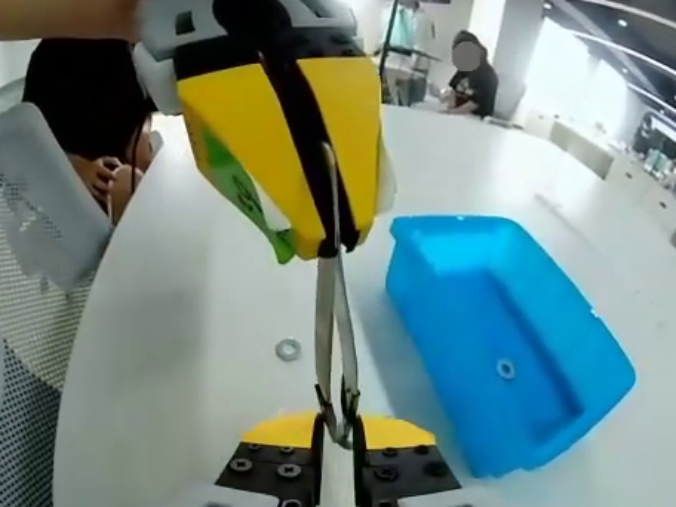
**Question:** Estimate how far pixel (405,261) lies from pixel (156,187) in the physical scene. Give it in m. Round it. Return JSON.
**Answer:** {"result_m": 0.28}

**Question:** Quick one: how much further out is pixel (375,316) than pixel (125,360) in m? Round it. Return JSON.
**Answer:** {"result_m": 0.06}

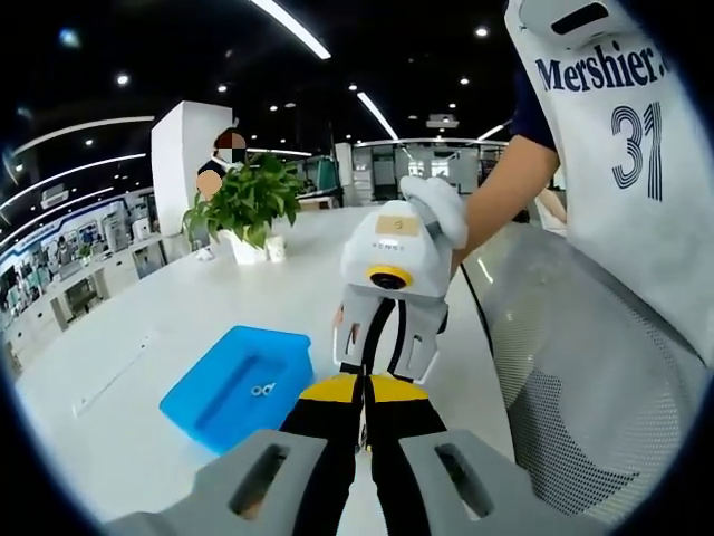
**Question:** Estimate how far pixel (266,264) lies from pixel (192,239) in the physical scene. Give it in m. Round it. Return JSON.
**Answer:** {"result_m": 0.25}

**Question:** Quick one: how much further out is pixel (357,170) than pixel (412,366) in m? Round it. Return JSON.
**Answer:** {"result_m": 5.04}

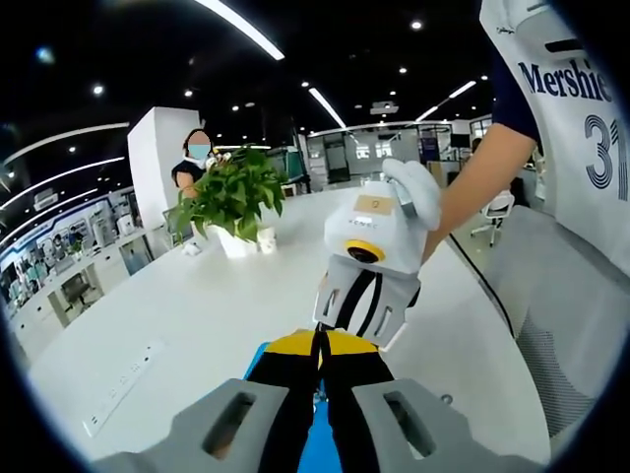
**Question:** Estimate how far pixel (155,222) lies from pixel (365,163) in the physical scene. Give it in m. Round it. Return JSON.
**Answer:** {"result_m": 4.94}

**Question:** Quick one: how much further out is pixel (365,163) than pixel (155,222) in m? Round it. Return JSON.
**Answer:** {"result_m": 2.60}

